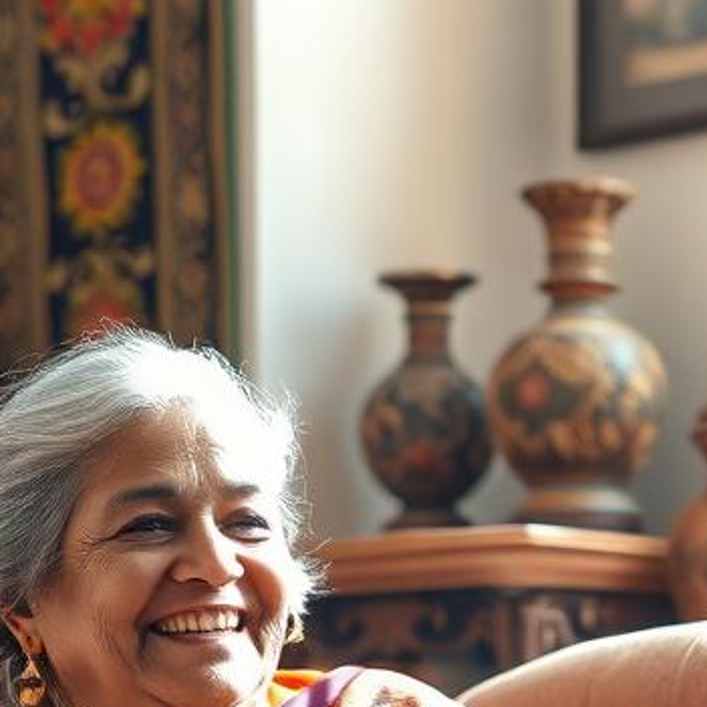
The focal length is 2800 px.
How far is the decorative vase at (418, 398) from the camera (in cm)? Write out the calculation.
Edges: (406, 270), (435, 528)
Actual span: about 37.0 cm
Span in the image = sqrt((435 - 406)^2 + (528 - 270)^2) = 260 px
Depth = focal length * actual span / span in the image = 2800 * 37.0 / 260 = 398.5 cm
